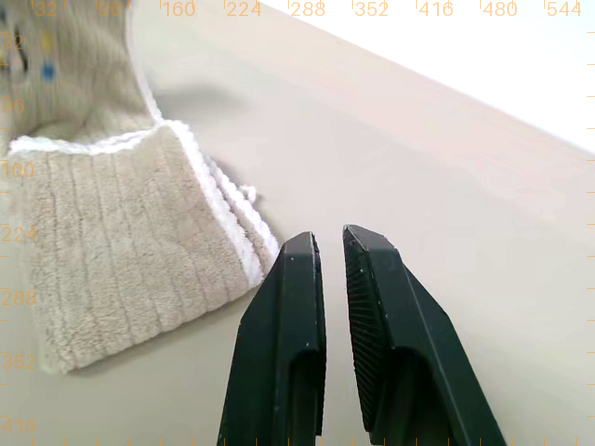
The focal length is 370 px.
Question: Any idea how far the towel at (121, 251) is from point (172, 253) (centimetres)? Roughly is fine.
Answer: 2

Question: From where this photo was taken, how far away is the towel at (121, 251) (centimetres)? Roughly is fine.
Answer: 17

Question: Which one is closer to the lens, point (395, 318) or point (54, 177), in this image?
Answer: point (395, 318)

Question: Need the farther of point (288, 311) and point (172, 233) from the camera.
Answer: point (172, 233)

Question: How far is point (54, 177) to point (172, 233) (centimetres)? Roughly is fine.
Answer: 7

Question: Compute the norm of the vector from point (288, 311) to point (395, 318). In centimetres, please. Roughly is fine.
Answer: 2

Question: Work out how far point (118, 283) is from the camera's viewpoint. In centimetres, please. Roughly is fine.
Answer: 16

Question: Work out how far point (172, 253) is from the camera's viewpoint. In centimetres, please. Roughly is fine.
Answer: 17

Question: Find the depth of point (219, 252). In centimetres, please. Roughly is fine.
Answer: 17

